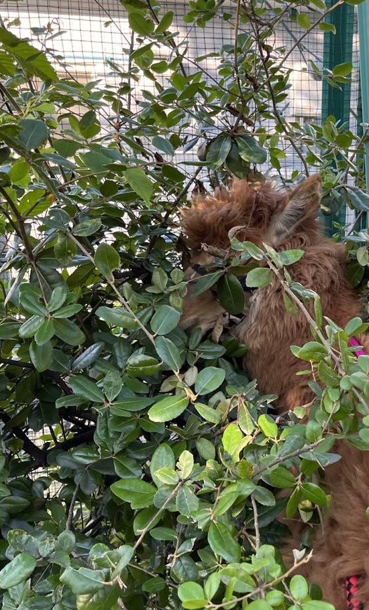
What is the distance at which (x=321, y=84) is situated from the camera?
4.10 m

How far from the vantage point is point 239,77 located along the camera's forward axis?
175 cm

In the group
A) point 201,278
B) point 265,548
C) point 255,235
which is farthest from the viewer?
point 255,235

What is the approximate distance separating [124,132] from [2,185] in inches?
31.1

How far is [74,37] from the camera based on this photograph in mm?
4653

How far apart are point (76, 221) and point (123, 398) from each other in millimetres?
472

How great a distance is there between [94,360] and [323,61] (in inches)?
90.1

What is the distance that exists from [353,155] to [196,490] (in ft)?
6.13

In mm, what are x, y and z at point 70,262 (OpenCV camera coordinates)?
(-244, -91, 1193)

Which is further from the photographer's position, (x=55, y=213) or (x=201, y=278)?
(x=201, y=278)

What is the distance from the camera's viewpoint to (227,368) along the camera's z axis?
4.64 feet

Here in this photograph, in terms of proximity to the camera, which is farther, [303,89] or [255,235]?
[303,89]

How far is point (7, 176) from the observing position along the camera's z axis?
1138mm

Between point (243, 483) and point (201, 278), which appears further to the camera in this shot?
point (201, 278)

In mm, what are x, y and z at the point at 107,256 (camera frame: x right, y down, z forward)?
(-149, -95, 1083)

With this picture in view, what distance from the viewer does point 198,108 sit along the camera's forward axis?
6.27 feet

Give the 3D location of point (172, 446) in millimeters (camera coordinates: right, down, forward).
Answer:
(-24, 292, 1132)

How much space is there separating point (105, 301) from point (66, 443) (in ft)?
1.24

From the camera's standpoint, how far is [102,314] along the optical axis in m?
1.08

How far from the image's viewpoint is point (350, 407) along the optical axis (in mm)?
919

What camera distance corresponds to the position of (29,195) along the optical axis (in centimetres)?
147

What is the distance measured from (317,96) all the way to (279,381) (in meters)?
3.14

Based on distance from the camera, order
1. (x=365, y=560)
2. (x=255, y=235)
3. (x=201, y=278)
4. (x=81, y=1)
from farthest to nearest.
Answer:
(x=81, y=1) > (x=255, y=235) > (x=201, y=278) > (x=365, y=560)
